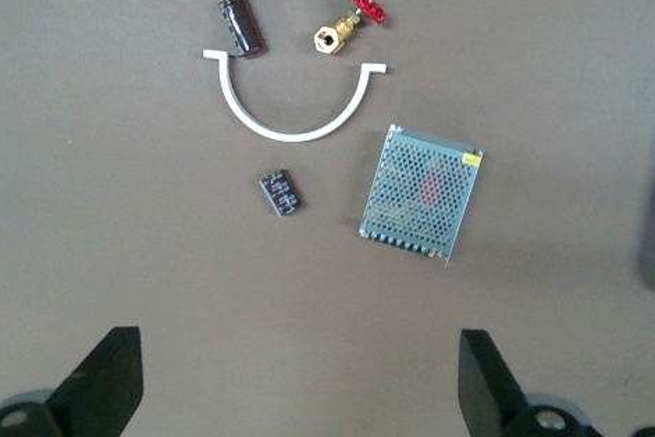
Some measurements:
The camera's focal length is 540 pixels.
Distance from the claw tips to the perforated metal box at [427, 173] is estimated at 17 inches.
Pointing the fingers straight at the white curved clip calls for a shift of 2 inches right and 5 inches up.
